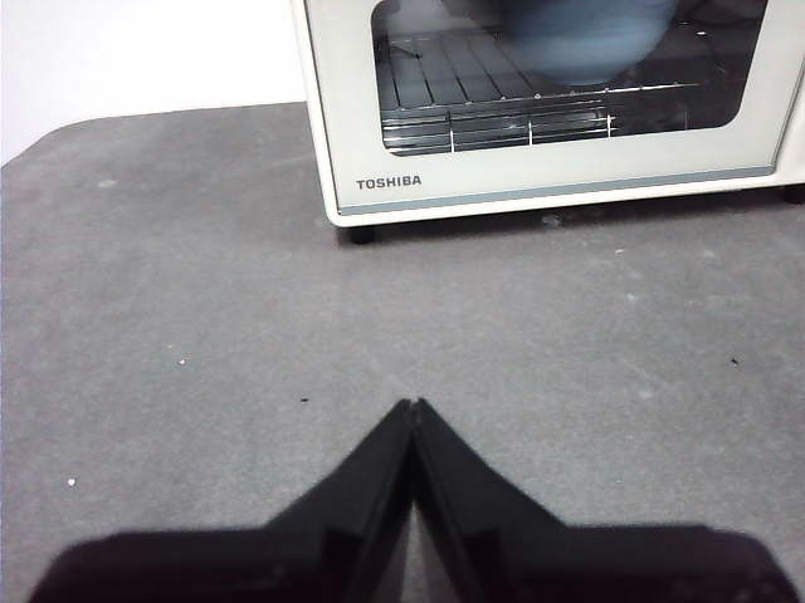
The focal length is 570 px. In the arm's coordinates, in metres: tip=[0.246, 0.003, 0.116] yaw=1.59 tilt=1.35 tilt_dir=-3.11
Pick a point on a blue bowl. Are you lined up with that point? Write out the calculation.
Blue bowl: pixel (584, 37)
Spot straight below the gripper: below the image
Error right in the image ≈ 0.100 m
Error up in the image ≈ 0.269 m
Image right, in the arm's axes = (cos(yaw), sin(yaw)) = (cos(1.59), sin(1.59)) = (-0.019, 1.000)
Image up, in the arm's axes = (-sin(yaw), cos(yaw)) = (-1.000, -0.019)
Move = error right × image right + error up × image up = 0.100 × (-0.019, 1.000) + 0.269 × (-1.000, -0.019) = (-0.271, 0.095) m
Target = tip + move = (0.246, 0.003) + (-0.271, 0.095) = (-0.025, 0.098) m
Distance to move = √((-0.271)² + 0.095²) = 0.287 m
Lined up (within 0.02 m)? 0.287 ≥ 0.02, so no
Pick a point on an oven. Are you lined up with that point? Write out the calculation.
Oven: pixel (554, 102)
Spot straight below the gripper: below the image
Error right in the image ≈ 0.086 m
Error up in the image ≈ 0.270 m
Image right, in the arm's axes = (cos(yaw), sin(yaw)) = (cos(1.59), sin(1.59)) = (-0.019, 1.000)
Image up, in the arm's axes = (-sin(yaw), cos(yaw)) = (-1.000, -0.019)
Move = error right × image right + error up × image up = 0.086 × (-0.019, 1.000) + 0.270 × (-1.000, -0.019) = (-0.272, 0.081) m
Target = tip + move = (0.246, 0.003) + (-0.272, 0.081) = (-0.026, 0.084) m
Distance to move = √((-0.272)² + 0.081²) = 0.284 m
Lined up (within 0.02 m)? 0.284 ≥ 0.02, so no
